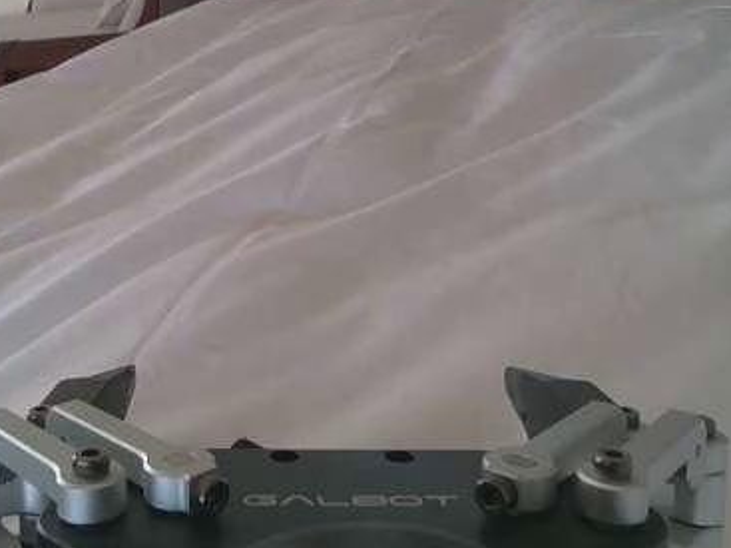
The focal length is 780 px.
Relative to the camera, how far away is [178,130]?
2.242ft

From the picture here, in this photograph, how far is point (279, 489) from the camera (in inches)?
5.17

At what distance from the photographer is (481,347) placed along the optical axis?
34.9 cm

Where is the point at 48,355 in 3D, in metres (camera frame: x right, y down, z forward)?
(-0.153, 0.040, 0.368)

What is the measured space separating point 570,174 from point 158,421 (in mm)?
308

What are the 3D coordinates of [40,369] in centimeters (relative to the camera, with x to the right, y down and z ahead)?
(-15.3, 4.5, 35.9)

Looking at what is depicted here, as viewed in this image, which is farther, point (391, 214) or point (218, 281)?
point (391, 214)

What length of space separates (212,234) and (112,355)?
0.127 m

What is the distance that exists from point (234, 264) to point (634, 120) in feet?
1.059

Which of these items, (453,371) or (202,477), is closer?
(202,477)

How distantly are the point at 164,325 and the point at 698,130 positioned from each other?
0.385 m

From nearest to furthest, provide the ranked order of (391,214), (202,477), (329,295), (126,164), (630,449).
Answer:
1. (202,477)
2. (630,449)
3. (329,295)
4. (391,214)
5. (126,164)

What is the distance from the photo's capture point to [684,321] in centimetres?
35.4

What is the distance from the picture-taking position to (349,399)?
12.84 inches

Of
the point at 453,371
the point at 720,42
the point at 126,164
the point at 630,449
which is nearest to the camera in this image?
the point at 630,449

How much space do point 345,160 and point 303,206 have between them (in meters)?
0.078

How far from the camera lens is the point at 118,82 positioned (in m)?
0.867

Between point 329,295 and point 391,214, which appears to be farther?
point 391,214

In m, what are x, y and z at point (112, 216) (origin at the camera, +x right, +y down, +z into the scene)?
(-0.171, -0.039, 0.513)

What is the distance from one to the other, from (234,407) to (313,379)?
0.119ft

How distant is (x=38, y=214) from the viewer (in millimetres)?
534

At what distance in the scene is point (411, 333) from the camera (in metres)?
0.363

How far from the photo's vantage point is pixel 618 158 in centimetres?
51.8
